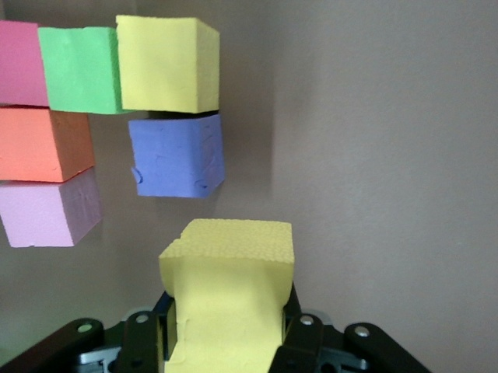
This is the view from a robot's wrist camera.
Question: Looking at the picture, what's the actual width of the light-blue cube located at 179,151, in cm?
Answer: About 7.7 cm, judging by the image.

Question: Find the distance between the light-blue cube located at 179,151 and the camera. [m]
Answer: It's roughly 0.230 m from the lens.

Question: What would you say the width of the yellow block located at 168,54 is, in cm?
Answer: It's about 7.8 cm across.

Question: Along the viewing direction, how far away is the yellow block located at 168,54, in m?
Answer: That's 0.207 m.

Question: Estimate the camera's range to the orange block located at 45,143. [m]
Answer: Roughly 0.245 m from the viewpoint.

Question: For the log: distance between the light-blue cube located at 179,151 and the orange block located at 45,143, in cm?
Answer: Best guess: 11.5 cm.

